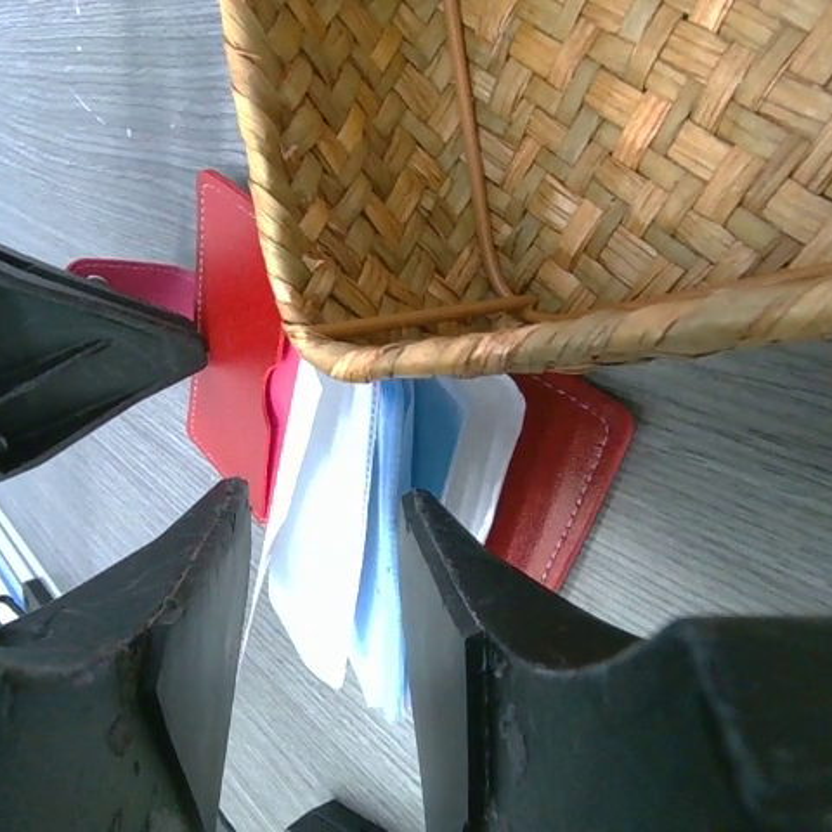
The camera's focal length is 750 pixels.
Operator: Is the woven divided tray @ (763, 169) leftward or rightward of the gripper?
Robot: Aligning the TCP with the woven divided tray @ (763, 169) requires a shift to the right.
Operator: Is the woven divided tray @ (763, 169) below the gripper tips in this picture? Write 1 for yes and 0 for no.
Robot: 0.
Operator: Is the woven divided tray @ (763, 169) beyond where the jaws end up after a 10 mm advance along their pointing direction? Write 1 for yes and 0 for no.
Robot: 1
